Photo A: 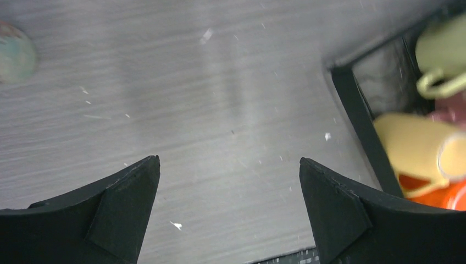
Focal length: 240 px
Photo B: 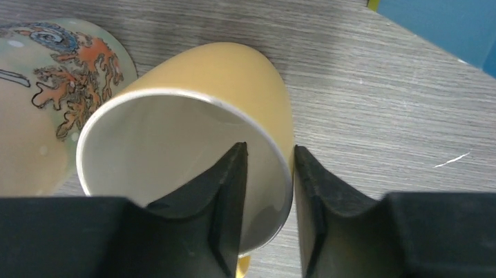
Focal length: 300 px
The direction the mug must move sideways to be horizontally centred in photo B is right.
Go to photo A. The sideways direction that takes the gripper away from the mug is left.
